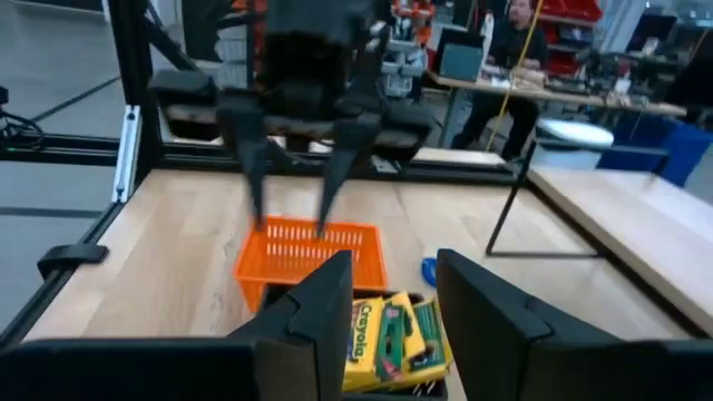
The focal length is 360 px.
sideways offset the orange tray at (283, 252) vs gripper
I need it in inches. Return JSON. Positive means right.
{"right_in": -4.1}

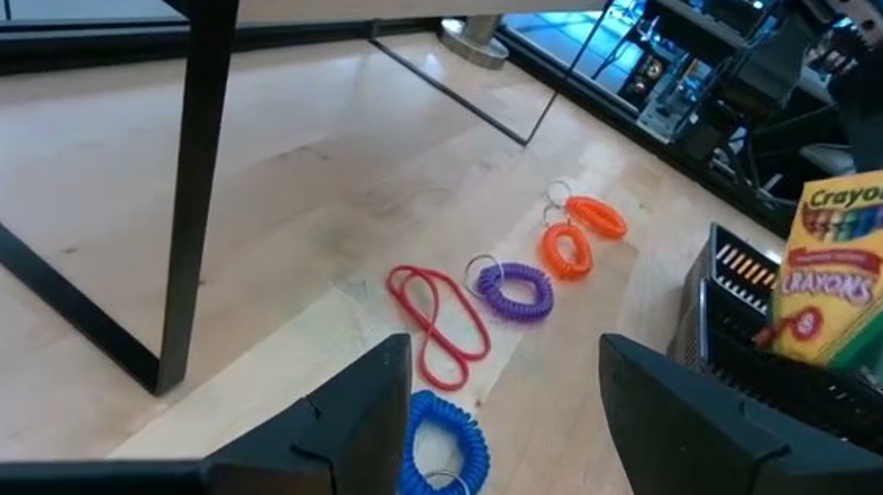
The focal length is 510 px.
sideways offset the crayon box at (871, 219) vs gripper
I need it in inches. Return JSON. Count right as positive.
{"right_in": 6.9}

